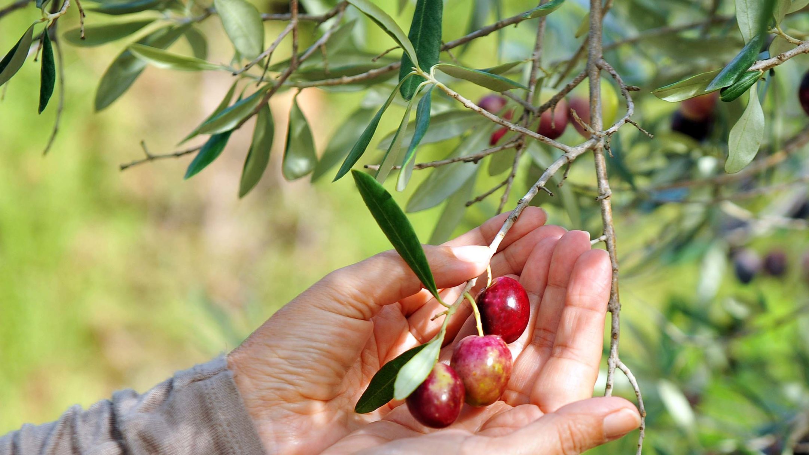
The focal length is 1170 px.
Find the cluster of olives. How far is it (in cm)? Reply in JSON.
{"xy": [475, 359], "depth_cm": 42.0}
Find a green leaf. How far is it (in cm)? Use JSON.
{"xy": [395, 227], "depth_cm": 39.7}
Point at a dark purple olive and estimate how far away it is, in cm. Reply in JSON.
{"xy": [438, 398], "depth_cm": 41.1}
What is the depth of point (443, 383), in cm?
41.2
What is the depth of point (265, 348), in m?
0.482
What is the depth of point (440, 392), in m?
0.411
